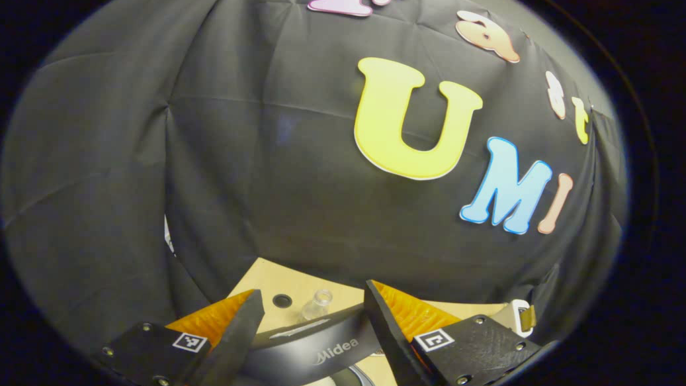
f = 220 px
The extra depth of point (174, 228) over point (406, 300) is 0.507 meters.
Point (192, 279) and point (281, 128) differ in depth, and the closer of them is point (281, 128).
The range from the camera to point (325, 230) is 0.629 meters.
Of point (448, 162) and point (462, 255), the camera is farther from point (462, 255).
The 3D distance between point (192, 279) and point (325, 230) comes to 0.738 meters.
